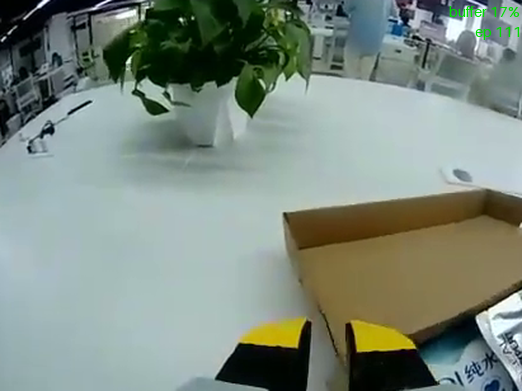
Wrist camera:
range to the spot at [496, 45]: 1.928 meters
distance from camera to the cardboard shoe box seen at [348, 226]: 0.274 meters
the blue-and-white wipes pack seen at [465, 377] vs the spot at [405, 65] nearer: the blue-and-white wipes pack seen at [465, 377]
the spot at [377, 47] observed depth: 2.134 meters
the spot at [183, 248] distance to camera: 0.312 meters
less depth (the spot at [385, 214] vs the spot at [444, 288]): the spot at [444, 288]
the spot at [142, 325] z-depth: 0.233 meters
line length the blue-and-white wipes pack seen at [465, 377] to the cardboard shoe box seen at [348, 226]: 0.193 meters
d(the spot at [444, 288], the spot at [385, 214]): 0.125 meters
